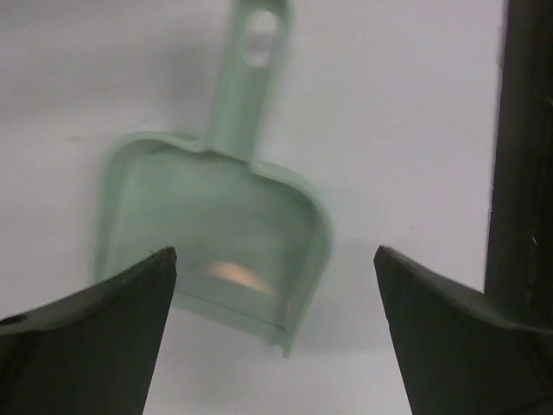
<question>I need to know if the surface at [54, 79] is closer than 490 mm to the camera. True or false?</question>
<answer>true</answer>
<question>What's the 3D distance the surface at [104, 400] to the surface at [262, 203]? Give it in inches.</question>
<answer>Estimated: 5.5 in.</answer>
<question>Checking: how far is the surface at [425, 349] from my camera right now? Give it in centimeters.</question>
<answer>Maybe 9.9 cm.</answer>
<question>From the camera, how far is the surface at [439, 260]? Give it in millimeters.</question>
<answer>The surface at [439, 260] sits about 212 mm away.</answer>
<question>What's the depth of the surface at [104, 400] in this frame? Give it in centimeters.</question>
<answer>Its depth is about 8.8 cm.</answer>
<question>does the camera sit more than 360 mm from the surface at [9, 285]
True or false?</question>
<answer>false</answer>
